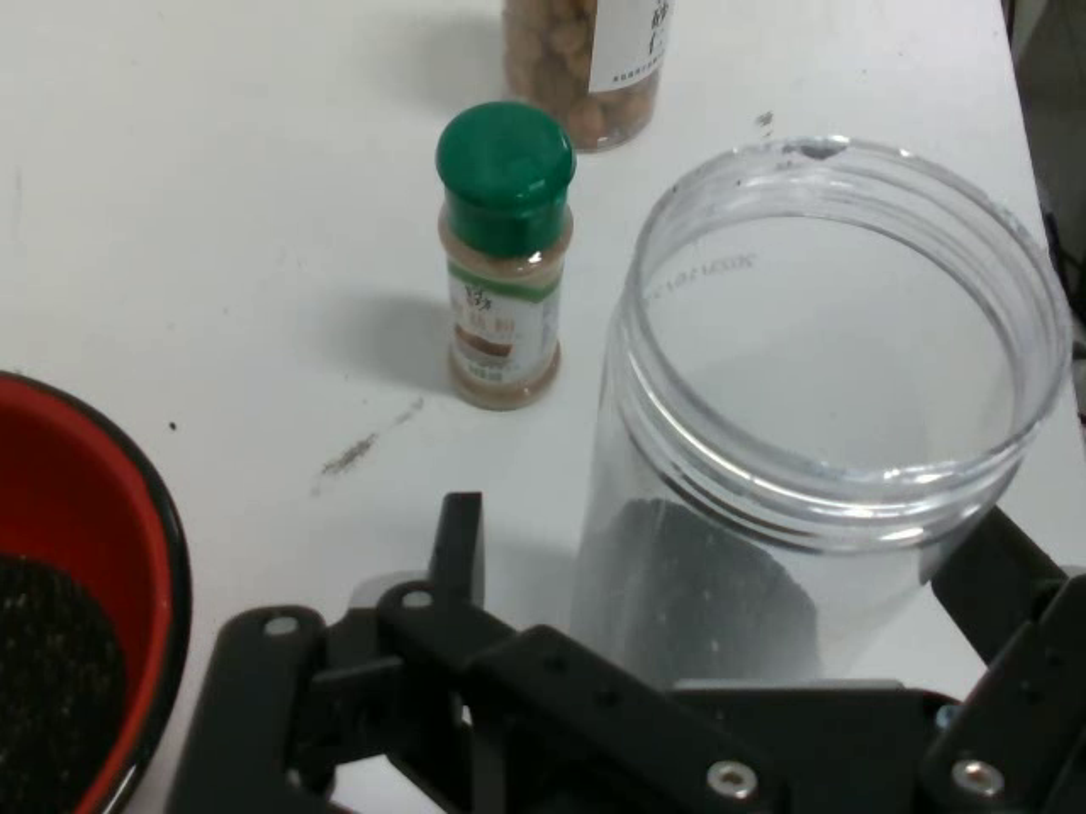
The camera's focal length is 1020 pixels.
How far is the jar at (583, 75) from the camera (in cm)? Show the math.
True size ≈ 5.9 cm
Edges: (506, 75), (659, 75)
Apparent size = 659 − 506 = 153 px
Distance from the camera = focal length × true size ÷ apparent size = 1020 × 5.9 ÷ 153 = 39.3 cm
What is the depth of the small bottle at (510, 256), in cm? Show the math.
True size ≈ 3.2 cm
Edges: (448, 256), (564, 256)
Apparent size = 564 − 448 = 116 px
Distance from the camera = focal length × true size ÷ apparent size = 1020 × 3.2 ÷ 116 = 28.1 cm
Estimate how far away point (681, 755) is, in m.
0.097
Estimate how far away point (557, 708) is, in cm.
10.6
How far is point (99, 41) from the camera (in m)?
0.429
